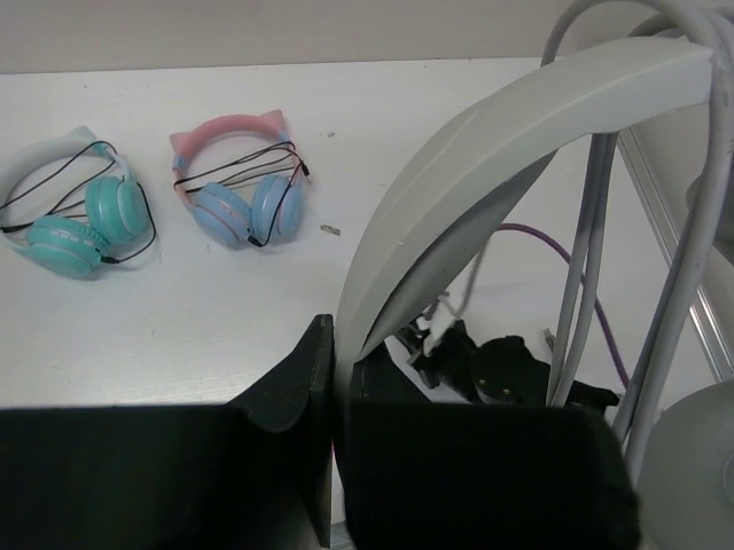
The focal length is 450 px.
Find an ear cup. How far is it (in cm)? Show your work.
Pixel: (64, 245)
Edge pixels: (55, 272), (76, 221)
Span in pixels = sqrt((76 - 55)^2 + (272 - 221)^2) = 55 px
Physical span: about 7.0 cm
Distance = focal length * physical span / span in pixels = 450 * 7.0 / 55 = 57.3 cm
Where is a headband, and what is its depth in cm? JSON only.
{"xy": [187, 143], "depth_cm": 64.2}
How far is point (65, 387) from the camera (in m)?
0.54
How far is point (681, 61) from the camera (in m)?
0.08
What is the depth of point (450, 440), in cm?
3.3
